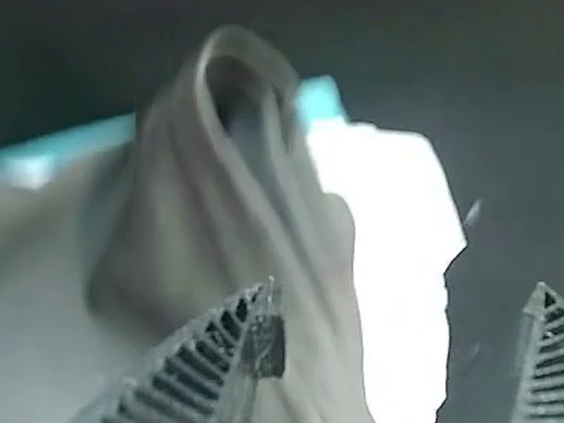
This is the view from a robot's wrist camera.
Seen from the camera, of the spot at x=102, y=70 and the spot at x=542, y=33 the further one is the spot at x=542, y=33.
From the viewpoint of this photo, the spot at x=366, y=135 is 29.2 centimetres away.
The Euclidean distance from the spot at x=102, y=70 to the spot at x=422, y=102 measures 14.9 centimetres.
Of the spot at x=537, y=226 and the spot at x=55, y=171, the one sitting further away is the spot at x=537, y=226.
